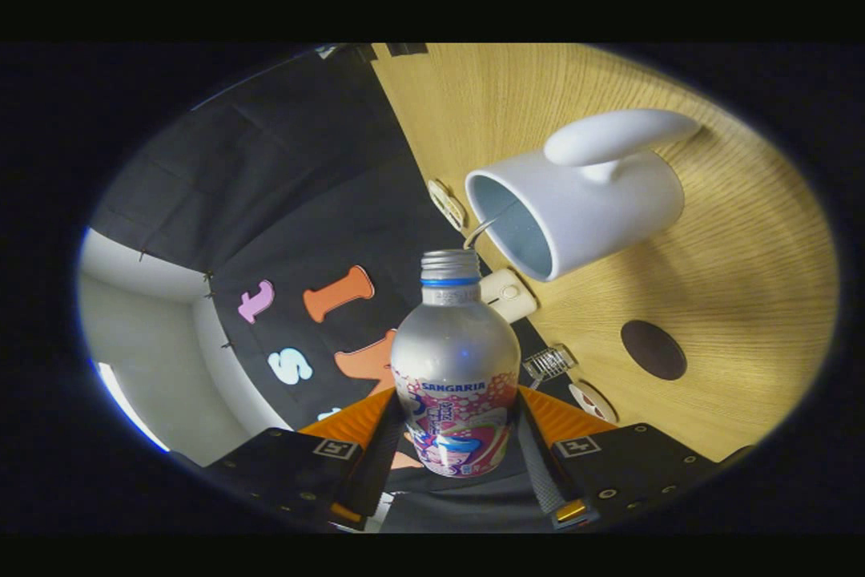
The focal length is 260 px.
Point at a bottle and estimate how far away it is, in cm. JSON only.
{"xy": [455, 357], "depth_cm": 10.0}
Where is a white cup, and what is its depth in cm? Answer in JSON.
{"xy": [583, 195], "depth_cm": 8.9}
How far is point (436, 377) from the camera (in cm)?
10.1
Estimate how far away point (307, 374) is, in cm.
89.6
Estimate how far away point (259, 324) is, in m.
0.91
